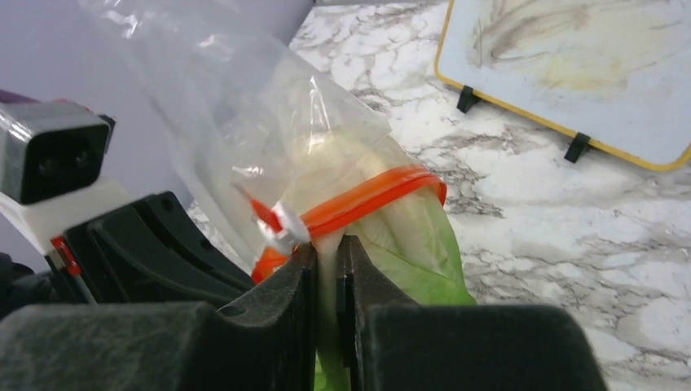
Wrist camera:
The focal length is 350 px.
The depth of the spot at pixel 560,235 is 35.9 centimetres.
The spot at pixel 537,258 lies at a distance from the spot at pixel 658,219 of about 10.9 centimetres.
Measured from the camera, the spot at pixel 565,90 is 36.2 centimetres away.
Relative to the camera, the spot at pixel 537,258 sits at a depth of 36.1 centimetres.
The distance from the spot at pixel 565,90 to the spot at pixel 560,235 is 15.0 centimetres.
